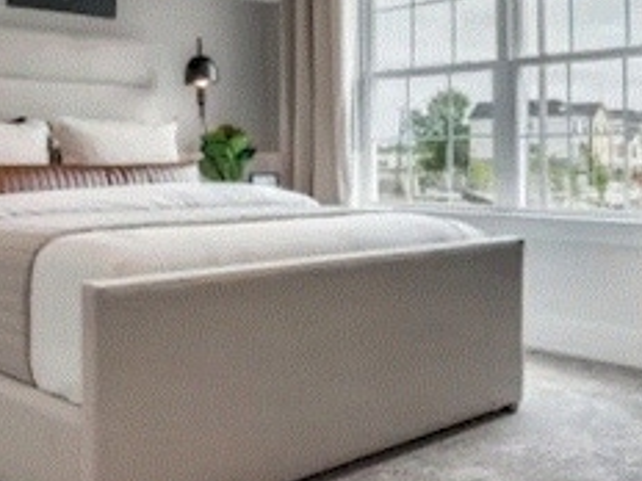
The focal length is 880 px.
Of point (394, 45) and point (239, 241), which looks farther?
point (394, 45)

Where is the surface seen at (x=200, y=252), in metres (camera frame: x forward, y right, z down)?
(2.27, -0.32, 0.03)

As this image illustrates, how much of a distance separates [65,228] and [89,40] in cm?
225

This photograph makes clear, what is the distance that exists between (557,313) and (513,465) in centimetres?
165

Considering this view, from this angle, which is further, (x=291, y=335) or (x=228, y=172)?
(x=228, y=172)

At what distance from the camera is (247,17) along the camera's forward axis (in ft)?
17.1

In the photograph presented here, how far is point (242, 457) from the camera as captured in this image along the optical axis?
225 cm

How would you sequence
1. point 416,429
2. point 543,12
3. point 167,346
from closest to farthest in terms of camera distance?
point 167,346 < point 416,429 < point 543,12

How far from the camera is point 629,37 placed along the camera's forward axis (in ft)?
12.7

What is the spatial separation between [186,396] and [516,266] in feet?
4.78

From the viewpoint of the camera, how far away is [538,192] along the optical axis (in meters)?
4.27

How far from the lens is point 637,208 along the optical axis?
13.0 feet

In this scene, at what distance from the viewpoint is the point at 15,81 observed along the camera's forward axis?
13.1 ft

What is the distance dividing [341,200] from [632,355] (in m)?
1.68

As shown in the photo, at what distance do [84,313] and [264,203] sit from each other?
4.38 ft

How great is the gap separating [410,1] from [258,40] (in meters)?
1.05

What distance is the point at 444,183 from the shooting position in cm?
464

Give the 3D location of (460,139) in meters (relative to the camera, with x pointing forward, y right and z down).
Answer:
(4.56, 0.71, -0.53)

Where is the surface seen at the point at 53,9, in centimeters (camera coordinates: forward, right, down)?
(427, -136, -118)

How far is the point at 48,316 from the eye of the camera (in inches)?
84.7

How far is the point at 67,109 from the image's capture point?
4216 mm

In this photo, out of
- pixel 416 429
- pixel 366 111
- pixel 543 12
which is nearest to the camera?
pixel 416 429
